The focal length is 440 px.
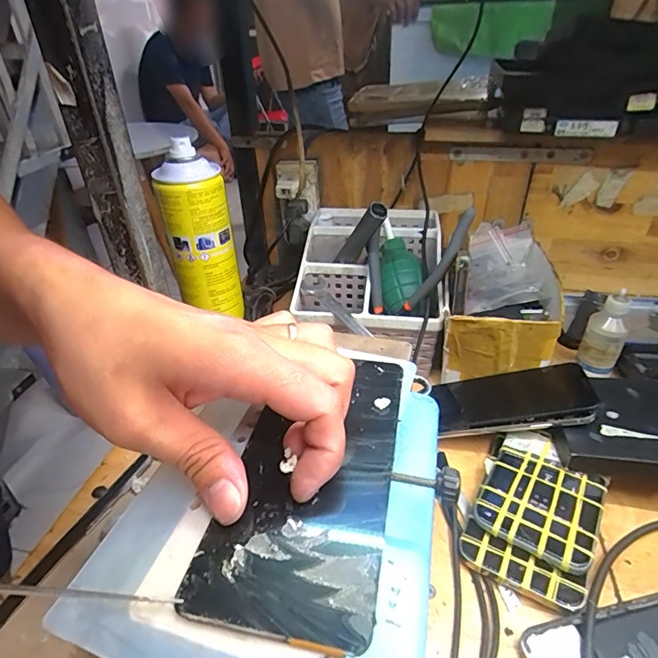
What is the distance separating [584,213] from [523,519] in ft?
1.232

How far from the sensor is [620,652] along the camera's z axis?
249 millimetres

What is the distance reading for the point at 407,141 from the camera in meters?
0.517

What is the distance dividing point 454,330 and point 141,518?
29.0 centimetres

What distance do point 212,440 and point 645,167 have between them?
0.504 metres

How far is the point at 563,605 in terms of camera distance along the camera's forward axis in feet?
0.873

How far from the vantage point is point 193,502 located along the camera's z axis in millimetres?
194

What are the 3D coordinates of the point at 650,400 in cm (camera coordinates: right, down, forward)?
(26.0, 5.8, 35.5)

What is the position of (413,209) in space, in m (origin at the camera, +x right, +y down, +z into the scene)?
(0.105, -0.148, 0.542)

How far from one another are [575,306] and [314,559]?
497mm

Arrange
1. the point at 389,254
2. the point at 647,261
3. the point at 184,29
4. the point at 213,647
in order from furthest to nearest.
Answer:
the point at 184,29, the point at 647,261, the point at 389,254, the point at 213,647

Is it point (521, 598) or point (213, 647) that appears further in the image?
point (521, 598)

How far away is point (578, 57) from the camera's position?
0.469 m

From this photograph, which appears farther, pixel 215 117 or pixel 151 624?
pixel 215 117

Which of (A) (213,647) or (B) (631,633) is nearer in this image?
(A) (213,647)

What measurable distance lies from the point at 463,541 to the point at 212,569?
0.657 feet

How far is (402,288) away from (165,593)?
1.102ft

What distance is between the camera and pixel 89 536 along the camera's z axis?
32.3 centimetres

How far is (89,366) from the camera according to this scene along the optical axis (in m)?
0.174

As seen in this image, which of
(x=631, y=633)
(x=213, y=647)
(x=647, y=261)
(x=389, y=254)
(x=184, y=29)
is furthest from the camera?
(x=184, y=29)

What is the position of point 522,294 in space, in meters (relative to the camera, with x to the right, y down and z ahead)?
(0.186, -0.033, 0.420)

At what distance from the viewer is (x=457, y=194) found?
1.761 feet

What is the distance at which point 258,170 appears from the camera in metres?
0.567
